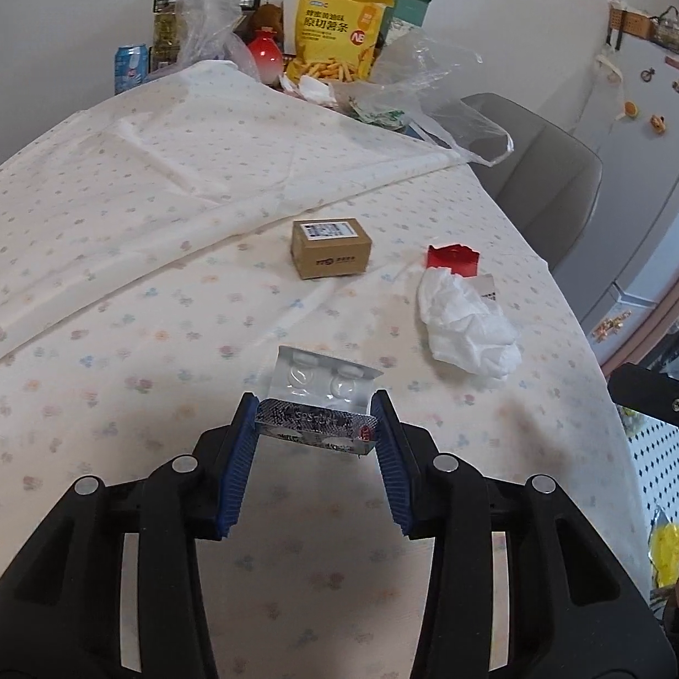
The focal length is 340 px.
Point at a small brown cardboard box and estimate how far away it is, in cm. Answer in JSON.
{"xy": [332, 247], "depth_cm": 20.7}
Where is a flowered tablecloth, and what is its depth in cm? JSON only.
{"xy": [92, 294], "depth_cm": 16.4}
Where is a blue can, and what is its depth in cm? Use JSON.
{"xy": [130, 68], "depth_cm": 41.6}
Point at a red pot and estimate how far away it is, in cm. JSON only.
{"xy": [264, 53], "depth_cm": 54.2}
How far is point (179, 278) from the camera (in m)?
0.199
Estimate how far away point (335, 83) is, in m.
0.478
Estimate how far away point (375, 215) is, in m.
0.300
